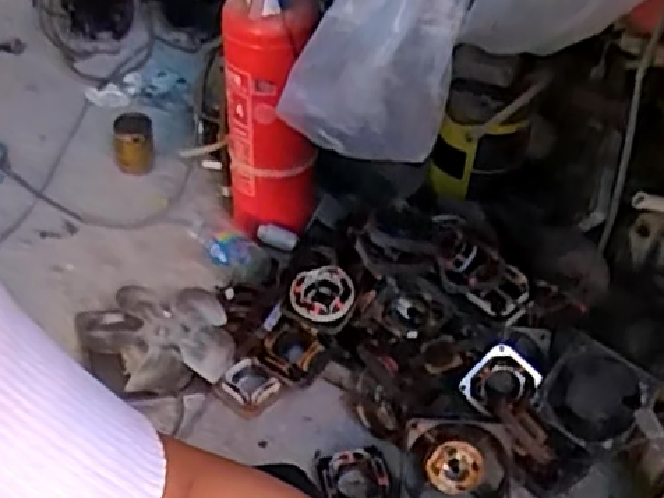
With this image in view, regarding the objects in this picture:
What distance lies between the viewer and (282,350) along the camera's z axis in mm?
1079

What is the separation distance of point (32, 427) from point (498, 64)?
1.023 meters

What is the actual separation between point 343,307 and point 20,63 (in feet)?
3.131

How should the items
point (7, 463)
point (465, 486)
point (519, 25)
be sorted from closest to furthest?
point (7, 463) < point (519, 25) < point (465, 486)

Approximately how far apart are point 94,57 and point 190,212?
0.502 m

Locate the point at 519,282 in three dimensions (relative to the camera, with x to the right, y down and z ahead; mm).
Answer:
(232, 44, 1062)

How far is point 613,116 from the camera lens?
4.382 ft

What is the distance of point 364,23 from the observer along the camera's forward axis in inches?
27.22

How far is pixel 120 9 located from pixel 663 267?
1.096 meters

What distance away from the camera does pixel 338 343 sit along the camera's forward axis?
3.435 ft

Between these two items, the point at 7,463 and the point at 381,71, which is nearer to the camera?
the point at 7,463

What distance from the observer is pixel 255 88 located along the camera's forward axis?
41.80 inches

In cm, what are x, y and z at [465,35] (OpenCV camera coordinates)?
(10.6, -17.3, 70.7)

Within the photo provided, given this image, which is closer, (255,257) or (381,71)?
(381,71)

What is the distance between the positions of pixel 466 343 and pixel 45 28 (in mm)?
1071

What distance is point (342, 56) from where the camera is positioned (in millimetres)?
710

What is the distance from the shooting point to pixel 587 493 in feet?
3.218

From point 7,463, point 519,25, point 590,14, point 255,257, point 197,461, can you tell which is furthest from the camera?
point 255,257

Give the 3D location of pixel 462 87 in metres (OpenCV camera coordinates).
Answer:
(0.179, -0.224, 1.205)

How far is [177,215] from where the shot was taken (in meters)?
1.290

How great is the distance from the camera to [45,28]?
158.0 centimetres

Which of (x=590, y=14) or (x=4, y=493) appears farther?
(x=590, y=14)

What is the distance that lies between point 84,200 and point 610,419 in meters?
0.857
